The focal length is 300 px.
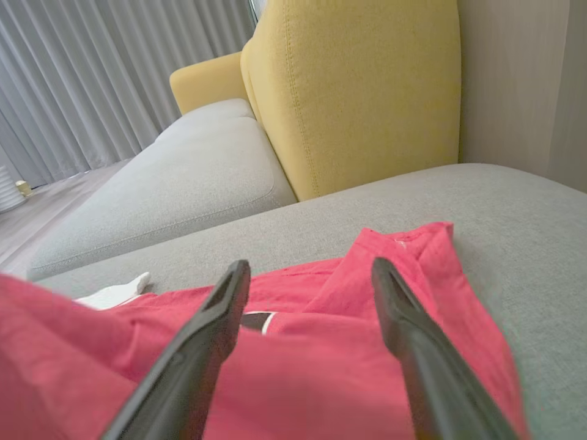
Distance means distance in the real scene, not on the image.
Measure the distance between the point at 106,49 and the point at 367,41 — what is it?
363.4cm

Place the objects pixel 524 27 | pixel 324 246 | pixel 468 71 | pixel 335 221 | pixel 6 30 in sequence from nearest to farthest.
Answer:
pixel 324 246 → pixel 335 221 → pixel 524 27 → pixel 468 71 → pixel 6 30

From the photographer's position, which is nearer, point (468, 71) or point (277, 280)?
point (277, 280)

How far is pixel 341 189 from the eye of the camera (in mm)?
547

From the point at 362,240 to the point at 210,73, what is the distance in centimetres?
271.5

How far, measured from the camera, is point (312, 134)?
0.507 m

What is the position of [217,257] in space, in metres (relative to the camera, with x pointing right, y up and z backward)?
(-0.082, -0.041, -0.326)

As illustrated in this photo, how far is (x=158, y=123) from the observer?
11.445ft

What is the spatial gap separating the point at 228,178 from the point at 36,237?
1889 millimetres

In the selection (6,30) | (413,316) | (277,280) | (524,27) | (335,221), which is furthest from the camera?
(6,30)

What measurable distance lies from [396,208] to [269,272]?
165mm

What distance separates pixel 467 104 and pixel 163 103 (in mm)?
3534

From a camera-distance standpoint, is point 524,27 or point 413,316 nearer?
point 413,316

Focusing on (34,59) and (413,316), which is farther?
(34,59)

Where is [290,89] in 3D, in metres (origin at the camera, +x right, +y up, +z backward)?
(-0.004, 0.203, -0.486)

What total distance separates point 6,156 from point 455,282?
451.1 centimetres

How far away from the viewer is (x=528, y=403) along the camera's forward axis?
0.137 meters

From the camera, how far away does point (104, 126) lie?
3411mm

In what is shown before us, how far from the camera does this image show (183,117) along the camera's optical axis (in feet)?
7.221

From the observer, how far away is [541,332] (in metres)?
0.167

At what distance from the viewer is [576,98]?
1.221 feet

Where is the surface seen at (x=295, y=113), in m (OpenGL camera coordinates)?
(0.003, 0.172, -0.504)

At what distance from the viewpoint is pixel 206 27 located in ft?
10.568
